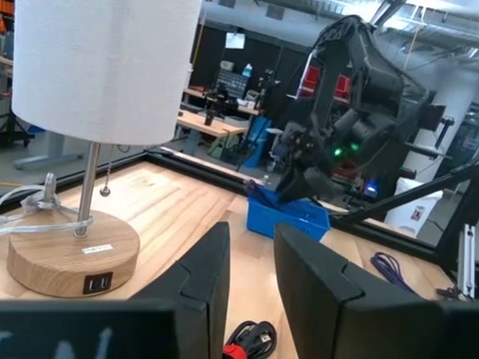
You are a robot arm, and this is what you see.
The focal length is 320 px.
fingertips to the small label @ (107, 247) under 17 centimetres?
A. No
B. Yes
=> A.
